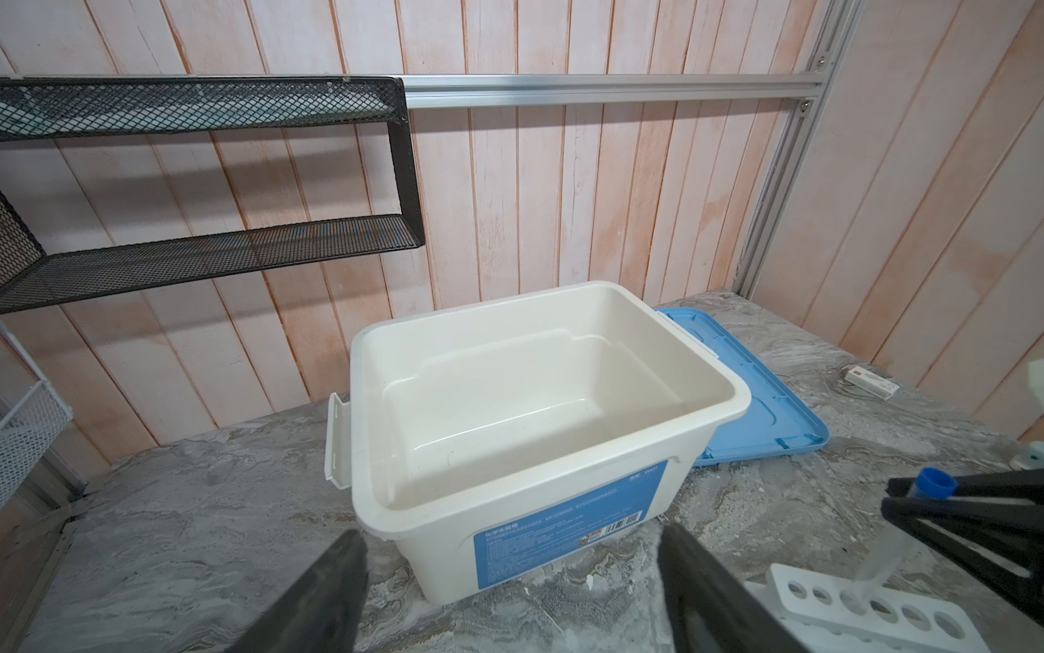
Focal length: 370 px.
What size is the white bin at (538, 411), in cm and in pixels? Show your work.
True size ≈ 32.8 cm
Edge pixels: (351, 489), (700, 343)
Size in pixels = √((700 - 351)² + (489 - 343)²) = 378 px
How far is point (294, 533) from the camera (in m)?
0.396
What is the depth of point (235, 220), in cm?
42.0
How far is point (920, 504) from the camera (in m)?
0.231
